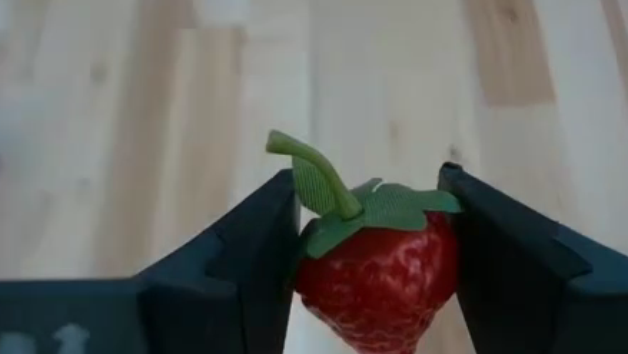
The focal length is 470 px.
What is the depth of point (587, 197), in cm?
21.8
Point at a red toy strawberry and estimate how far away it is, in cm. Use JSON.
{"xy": [374, 280], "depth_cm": 8.1}
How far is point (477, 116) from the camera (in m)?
0.243
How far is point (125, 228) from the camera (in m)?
0.257
